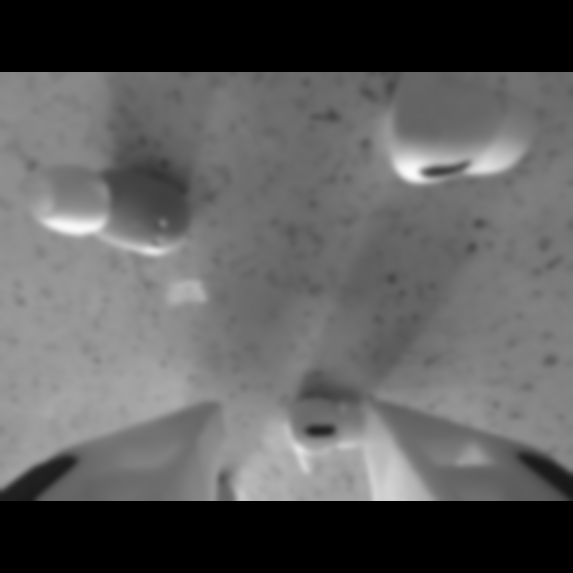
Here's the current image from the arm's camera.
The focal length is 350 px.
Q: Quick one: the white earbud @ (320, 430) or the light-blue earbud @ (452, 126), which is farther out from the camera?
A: The white earbud
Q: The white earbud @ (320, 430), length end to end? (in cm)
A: 2.1 cm
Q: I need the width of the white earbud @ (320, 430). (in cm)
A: 1.5 cm
